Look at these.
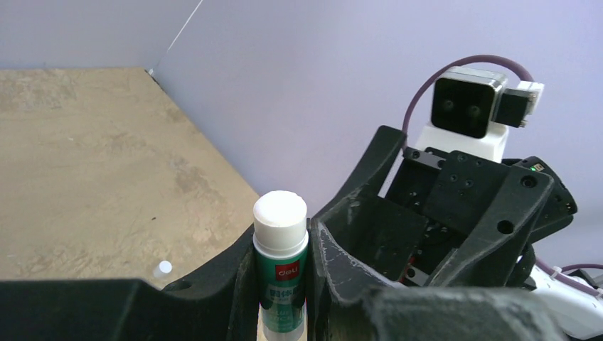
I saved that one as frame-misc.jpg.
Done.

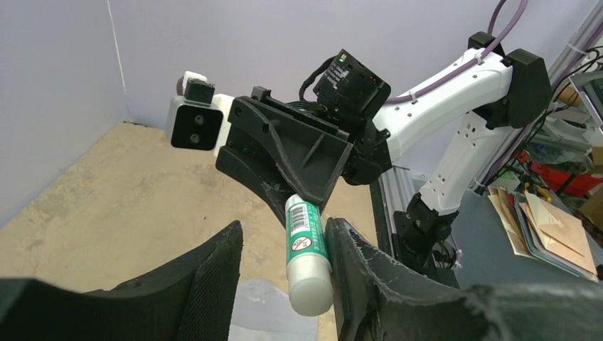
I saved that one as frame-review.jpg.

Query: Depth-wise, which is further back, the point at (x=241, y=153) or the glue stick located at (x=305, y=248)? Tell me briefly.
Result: The point at (x=241, y=153) is more distant.
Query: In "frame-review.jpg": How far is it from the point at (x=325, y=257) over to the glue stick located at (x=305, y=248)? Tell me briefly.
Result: Around 0.9 centimetres.
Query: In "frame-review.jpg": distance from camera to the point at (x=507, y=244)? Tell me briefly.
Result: About 74.5 centimetres.
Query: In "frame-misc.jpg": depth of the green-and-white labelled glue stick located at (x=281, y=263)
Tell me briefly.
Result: The camera is 10.4 centimetres from the green-and-white labelled glue stick located at (x=281, y=263).
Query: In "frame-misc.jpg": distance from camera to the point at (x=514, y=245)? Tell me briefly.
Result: That's 16.9 centimetres.
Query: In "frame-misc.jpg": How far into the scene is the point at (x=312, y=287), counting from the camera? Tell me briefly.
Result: Somewhere near 11.1 centimetres.
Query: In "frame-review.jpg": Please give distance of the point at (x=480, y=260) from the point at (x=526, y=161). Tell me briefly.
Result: I get 59.9 centimetres.
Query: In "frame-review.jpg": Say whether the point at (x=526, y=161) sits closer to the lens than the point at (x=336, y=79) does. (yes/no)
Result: no
